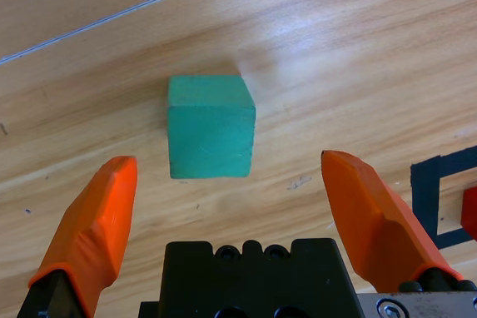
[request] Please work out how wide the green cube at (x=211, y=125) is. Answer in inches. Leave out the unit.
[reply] 1.6
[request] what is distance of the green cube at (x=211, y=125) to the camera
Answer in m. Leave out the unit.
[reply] 0.150
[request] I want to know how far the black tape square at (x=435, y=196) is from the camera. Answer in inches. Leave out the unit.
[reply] 9.5
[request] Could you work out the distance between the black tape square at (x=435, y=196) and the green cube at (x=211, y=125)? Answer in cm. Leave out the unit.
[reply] 19.6
